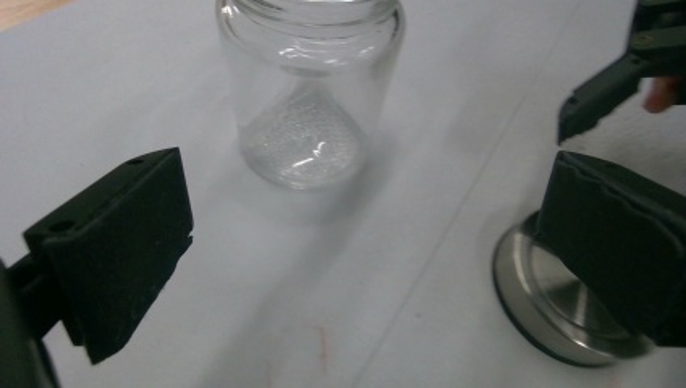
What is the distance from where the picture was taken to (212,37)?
0.24 metres

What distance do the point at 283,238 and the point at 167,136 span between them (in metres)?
0.09

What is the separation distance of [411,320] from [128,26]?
26.2cm

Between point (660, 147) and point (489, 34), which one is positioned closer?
point (660, 147)

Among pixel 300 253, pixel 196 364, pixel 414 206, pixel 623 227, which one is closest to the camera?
pixel 623 227

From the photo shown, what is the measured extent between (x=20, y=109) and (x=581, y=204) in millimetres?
264

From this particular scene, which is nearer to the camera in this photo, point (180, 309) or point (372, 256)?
point (180, 309)

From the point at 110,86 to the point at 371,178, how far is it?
16.7 centimetres

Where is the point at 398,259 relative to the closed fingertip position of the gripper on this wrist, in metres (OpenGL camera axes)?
(0.023, -0.037, -0.066)

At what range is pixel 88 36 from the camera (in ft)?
0.76

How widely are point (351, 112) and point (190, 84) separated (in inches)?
4.13

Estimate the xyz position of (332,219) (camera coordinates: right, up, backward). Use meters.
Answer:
(-0.006, -0.013, -0.181)

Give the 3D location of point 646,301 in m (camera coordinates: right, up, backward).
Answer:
(0.053, -0.019, -0.061)

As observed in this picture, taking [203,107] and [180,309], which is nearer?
[180,309]

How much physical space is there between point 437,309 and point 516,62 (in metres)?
0.21

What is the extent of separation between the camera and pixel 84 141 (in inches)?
7.41

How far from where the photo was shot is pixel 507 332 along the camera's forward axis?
16.0 centimetres

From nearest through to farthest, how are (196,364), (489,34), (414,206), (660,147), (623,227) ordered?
(623,227)
(196,364)
(414,206)
(660,147)
(489,34)

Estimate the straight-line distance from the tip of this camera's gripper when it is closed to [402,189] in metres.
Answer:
0.09

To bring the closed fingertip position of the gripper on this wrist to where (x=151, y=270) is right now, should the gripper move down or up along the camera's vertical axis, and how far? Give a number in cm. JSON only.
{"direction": "down", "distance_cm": 2.0}

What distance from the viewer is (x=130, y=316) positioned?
6.5 centimetres

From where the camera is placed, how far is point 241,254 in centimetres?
16.5

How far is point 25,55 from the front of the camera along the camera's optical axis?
0.706ft

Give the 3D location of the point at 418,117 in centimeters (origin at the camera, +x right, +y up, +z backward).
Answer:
(4.8, 5.0, -22.6)

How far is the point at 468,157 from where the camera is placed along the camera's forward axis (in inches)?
8.39

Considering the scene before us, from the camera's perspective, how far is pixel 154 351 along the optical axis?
14.0 centimetres

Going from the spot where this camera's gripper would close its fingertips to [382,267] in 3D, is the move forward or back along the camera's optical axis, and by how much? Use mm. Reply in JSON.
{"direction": "forward", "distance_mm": 62}
